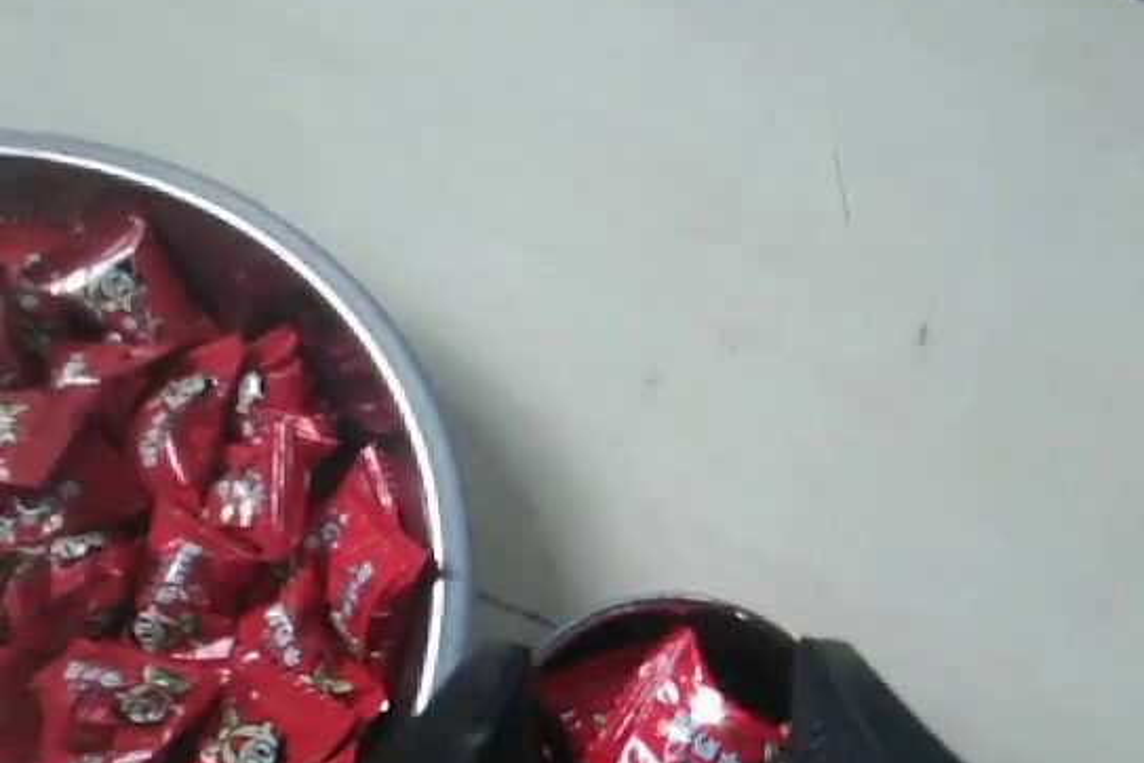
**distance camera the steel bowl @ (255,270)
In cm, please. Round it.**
Estimated at 25 centimeters.

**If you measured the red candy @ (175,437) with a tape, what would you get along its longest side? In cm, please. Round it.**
That's around 4 centimeters.

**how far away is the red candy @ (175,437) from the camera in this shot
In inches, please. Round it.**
Estimated at 9 inches.

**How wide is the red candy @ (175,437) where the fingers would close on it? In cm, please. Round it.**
Something like 2 centimeters.

